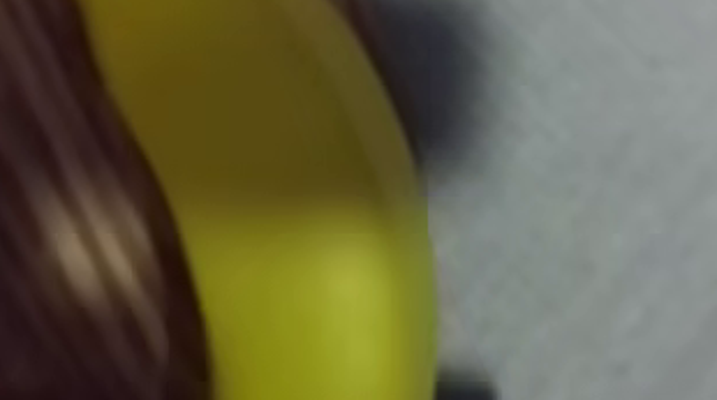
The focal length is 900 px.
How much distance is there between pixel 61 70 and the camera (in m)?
0.148

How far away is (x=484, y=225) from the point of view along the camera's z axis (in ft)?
0.578

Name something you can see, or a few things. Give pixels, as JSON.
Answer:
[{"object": "banana", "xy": [281, 253]}]

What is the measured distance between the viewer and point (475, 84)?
0.170 meters

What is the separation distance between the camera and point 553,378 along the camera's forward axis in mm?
186
